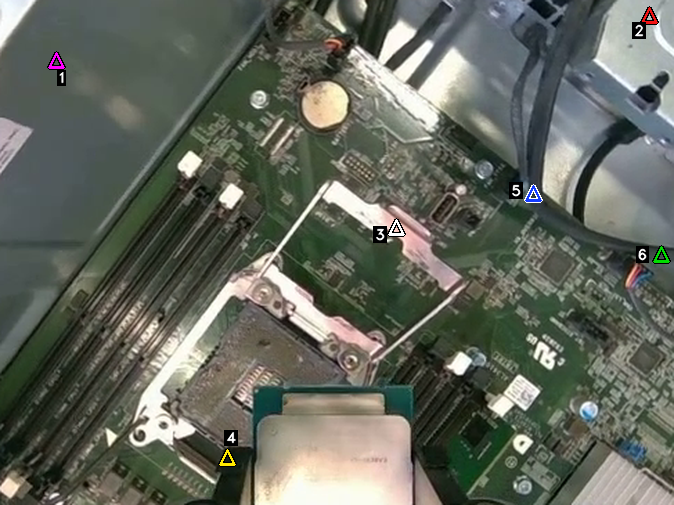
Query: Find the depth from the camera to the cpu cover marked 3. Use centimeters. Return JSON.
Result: {"estimate_cm": 24.0}
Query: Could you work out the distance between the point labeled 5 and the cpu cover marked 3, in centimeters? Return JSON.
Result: {"estimate_cm": 5.6}
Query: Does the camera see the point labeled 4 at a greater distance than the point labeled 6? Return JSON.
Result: {"estimate": false}
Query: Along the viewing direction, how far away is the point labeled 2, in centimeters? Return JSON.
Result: {"estimate_cm": 16.1}
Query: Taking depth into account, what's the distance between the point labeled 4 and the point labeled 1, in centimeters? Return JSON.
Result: {"estimate_cm": 10.4}
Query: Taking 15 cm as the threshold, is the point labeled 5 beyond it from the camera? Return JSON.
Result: {"estimate": true}
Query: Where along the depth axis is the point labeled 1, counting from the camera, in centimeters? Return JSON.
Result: {"estimate_cm": 11.4}
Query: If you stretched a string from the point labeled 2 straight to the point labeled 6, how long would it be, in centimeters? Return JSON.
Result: {"estimate_cm": 11.2}
